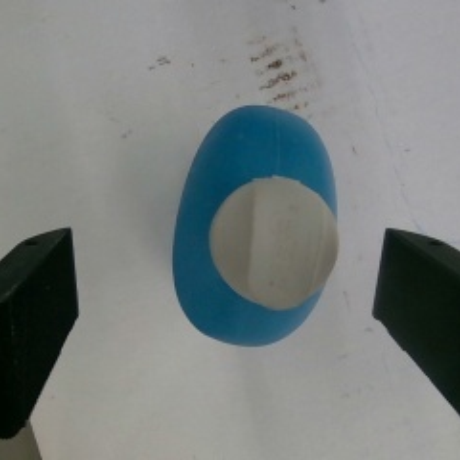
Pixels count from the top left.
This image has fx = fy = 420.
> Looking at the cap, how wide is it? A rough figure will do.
Maybe 0.03 m.
